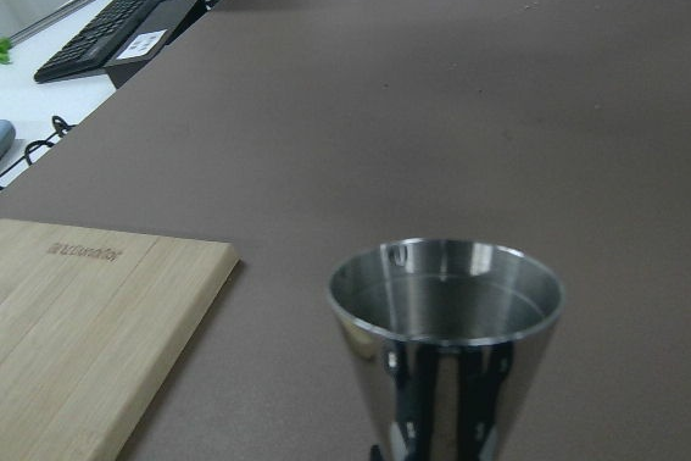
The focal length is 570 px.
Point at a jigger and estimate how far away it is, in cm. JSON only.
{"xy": [447, 320], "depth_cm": 14.4}
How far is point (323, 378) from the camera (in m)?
0.32
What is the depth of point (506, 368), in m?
0.11
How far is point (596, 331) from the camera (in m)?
0.31
